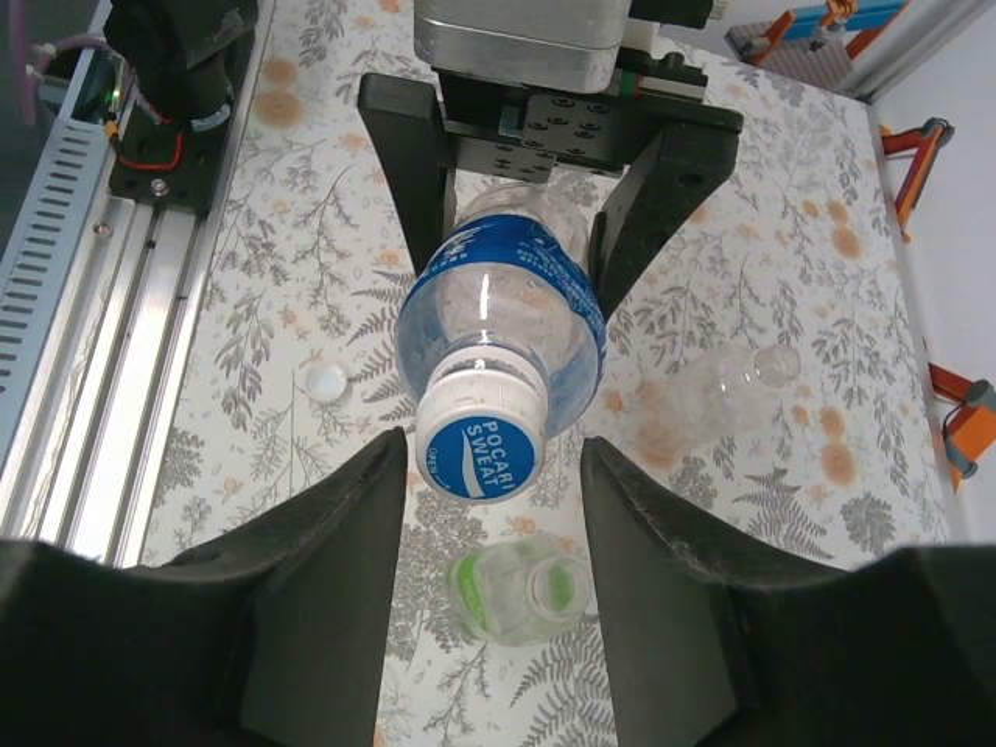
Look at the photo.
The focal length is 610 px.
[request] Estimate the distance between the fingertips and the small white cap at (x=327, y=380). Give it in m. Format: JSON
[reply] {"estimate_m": 0.337}
